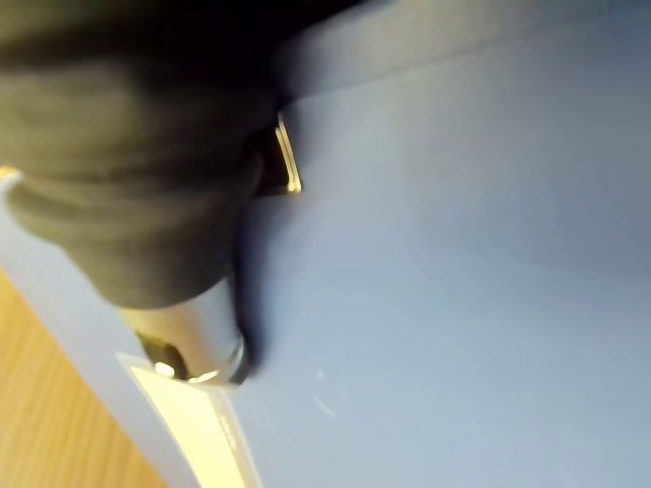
What's the distance from my viewpoint to the spot at 137,217? A rough figure will do. Tell me briefly.
About 6 centimeters.
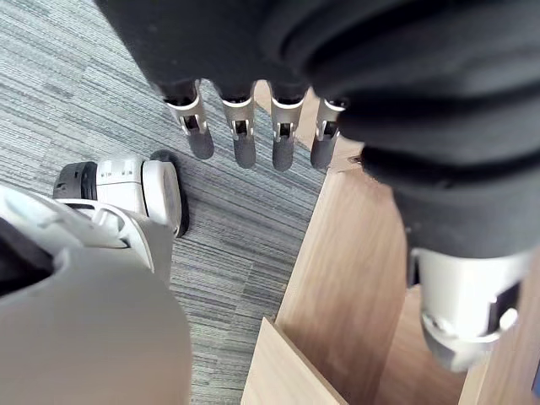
What's the distance from my viewpoint to the wooden door panel seen at 354,278? A rough figure will do. Tell me briefly.
About 69 centimeters.
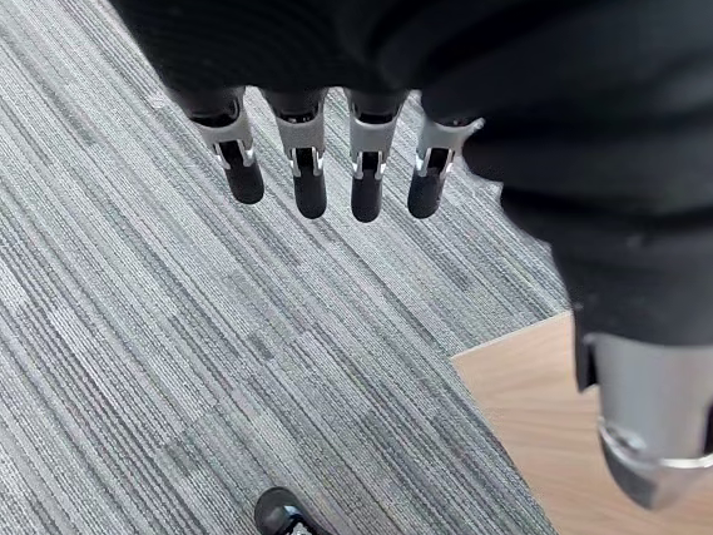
What's the distance from my viewpoint to the grey striped carpet seen at 132,342? A rough figure will do. Tell me briefly.
About 52 centimeters.
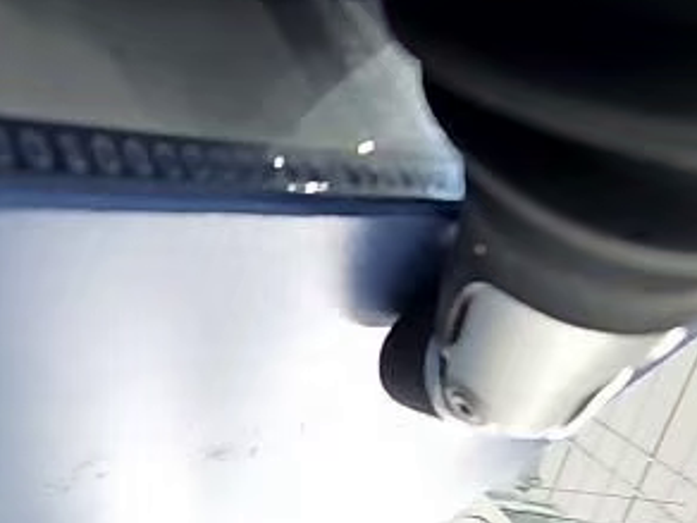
What's the distance from my viewpoint to the spot at 533,397? A rough figure will do. Tell me briefly.
About 9 centimeters.
